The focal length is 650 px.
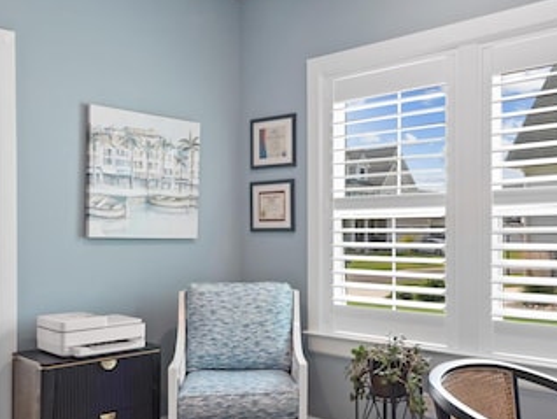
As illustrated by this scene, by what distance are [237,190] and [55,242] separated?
126cm

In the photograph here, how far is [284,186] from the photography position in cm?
406

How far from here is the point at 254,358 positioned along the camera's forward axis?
3616 mm

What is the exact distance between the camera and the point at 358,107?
3.72 m

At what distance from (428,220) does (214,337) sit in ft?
4.36

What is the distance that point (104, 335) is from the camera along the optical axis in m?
3.27

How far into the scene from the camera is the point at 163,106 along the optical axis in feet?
13.1

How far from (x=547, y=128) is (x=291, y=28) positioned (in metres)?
1.81

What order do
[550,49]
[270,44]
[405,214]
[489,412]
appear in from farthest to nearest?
[270,44]
[405,214]
[550,49]
[489,412]

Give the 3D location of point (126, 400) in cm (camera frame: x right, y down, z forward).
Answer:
(-76, 97, 333)

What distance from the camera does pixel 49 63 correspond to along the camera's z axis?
3.54 m

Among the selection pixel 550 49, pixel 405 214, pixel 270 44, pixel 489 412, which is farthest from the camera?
pixel 270 44

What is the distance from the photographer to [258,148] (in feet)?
13.9

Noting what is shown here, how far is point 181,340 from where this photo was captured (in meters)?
3.48

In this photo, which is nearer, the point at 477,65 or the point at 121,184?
the point at 477,65

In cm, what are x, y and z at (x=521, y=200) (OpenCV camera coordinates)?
(112, -4, 293)

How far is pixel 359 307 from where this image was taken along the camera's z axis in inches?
144

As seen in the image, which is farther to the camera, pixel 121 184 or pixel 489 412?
pixel 121 184

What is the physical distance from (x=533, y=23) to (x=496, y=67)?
0.84ft

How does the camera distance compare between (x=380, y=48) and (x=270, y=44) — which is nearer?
(x=380, y=48)

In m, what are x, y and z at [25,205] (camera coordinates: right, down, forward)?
(-1.28, -0.01, 3.43)

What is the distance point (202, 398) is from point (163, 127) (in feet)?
5.44

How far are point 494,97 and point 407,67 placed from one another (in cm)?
56
